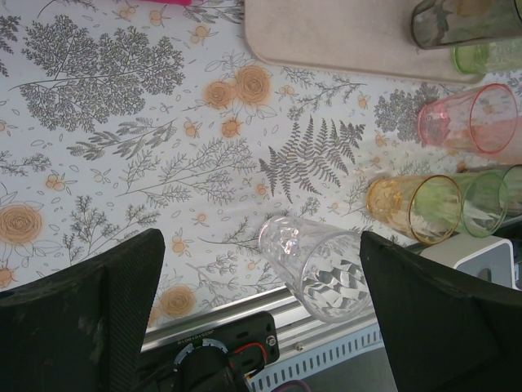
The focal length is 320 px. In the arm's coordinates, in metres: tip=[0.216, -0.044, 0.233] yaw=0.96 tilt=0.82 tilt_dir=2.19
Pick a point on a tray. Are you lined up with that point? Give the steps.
Tray: pixel (341, 36)
Spot straight below the gripper: (195, 191)
Error right in the picture: about 0.181 m
Error up in the picture: about 0.189 m
Picture right, in the arm's axes = (cos(yaw), sin(yaw)) = (cos(0.96), sin(0.96)) = (0.574, 0.819)
Picture up, in the arm's axes = (-sin(yaw), cos(yaw)) = (-0.819, 0.574)
Move = error right * picture right + error up * picture up = 0.181 * (0.574, 0.819) + 0.189 * (-0.819, 0.574) = (-0.051, 0.257) m
Target = tip + move = (0.216, -0.044) + (-0.051, 0.257) = (0.165, 0.213) m
Length of the move = sqrt((-0.051)^2 + 0.257^2) = 0.262 m
Lined up (within 0.02 m)? 0.262 >= 0.02, so no
